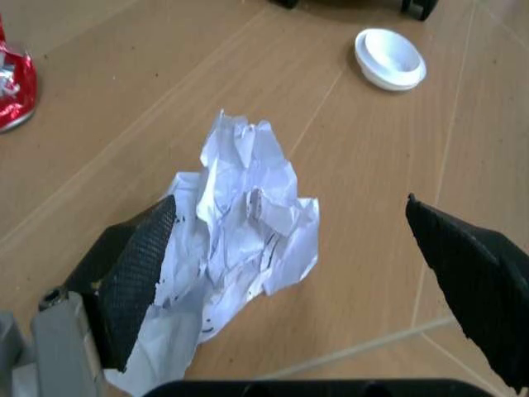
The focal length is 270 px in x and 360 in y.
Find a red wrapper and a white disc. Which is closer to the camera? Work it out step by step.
Red wrapper: pixel (12, 91), depth ≈ 24.5 cm
White disc: pixel (389, 60), depth ≈ 36.0 cm
Depths: 24.5 < 36.0
Answer: red wrapper
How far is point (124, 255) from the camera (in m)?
0.079
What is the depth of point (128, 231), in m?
0.087
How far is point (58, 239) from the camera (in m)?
0.214
